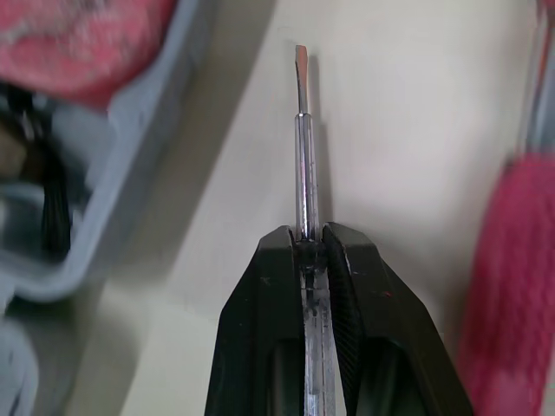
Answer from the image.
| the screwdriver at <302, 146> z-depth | 3.9 in |
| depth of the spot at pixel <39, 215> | 3.9 in |
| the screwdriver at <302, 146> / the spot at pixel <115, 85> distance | 2.1 in |
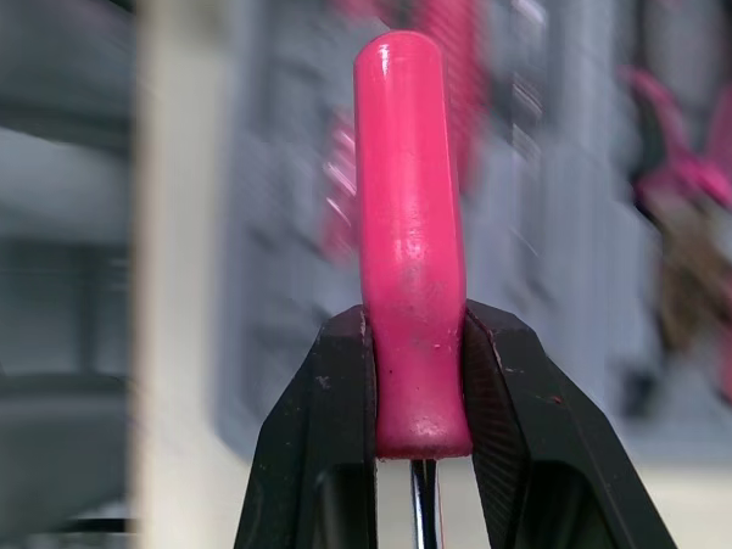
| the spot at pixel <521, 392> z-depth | 2.5 in |
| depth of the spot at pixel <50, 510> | 10.3 in |
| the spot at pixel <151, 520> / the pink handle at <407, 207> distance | 5.8 in |
